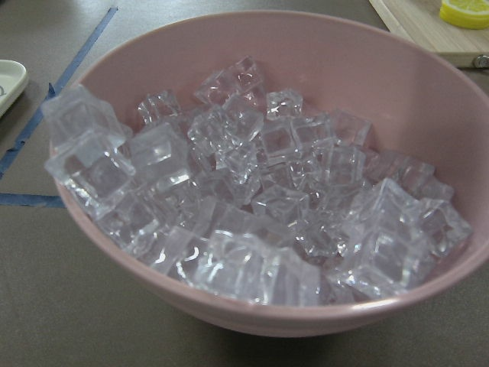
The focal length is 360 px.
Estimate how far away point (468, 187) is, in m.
0.170
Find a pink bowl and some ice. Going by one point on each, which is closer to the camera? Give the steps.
Pink bowl: at (429, 112), depth ≈ 20.1 cm
Ice: at (90, 167), depth ≈ 13.1 cm
Depths: 13.1 < 20.1
Closer: ice
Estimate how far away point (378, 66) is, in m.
0.220
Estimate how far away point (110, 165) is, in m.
0.134
